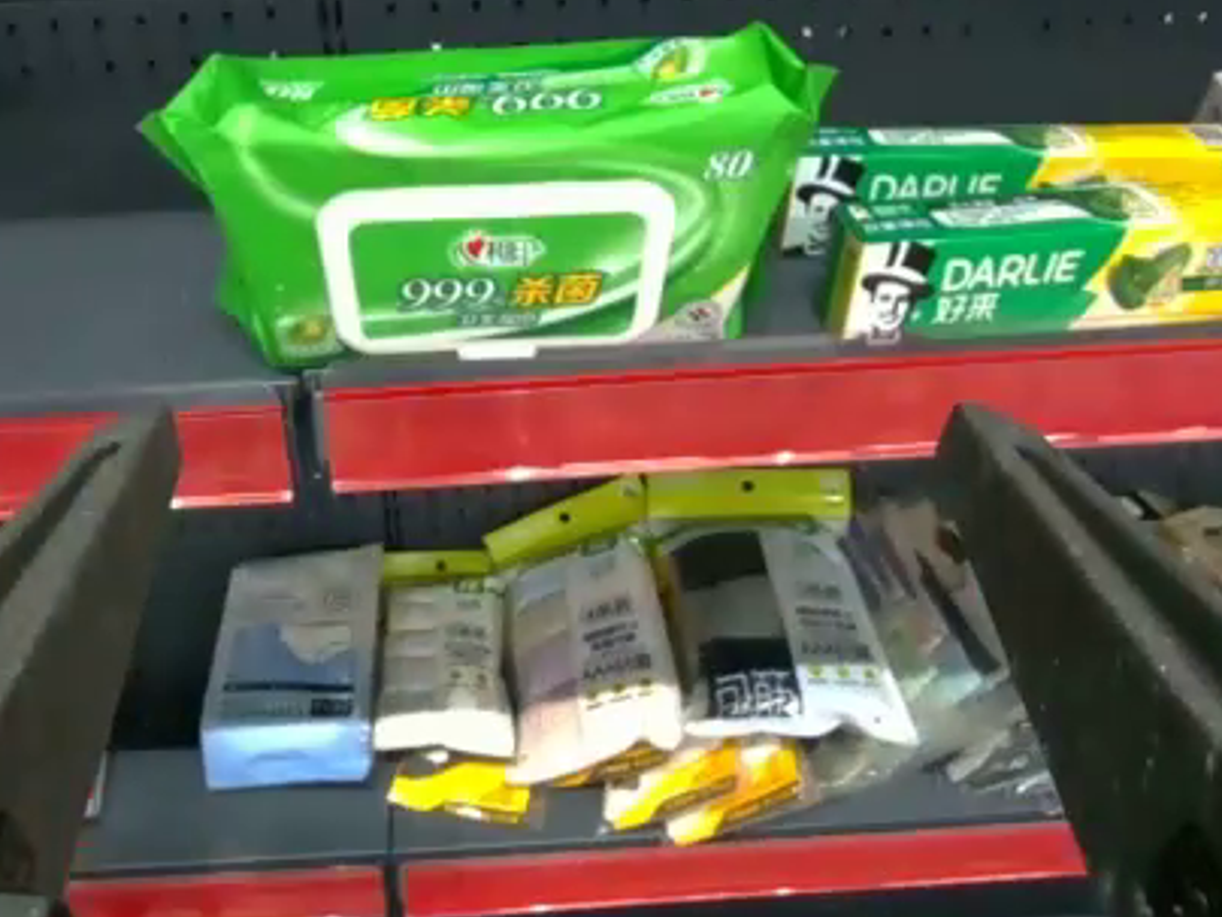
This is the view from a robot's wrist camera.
Input: Before I go further, how long is the pale blue packet at pixel (288, 688)? Give it in inches.
Output: Best guess, 7.0 inches.
Input: Exceeds 6.7 inches in width: the pale blue packet at pixel (288, 688)?
Output: No
Input: teleop here, will the green pack at pixel (491, 201) fit between the pads at 5 inches open?
Output: Yes
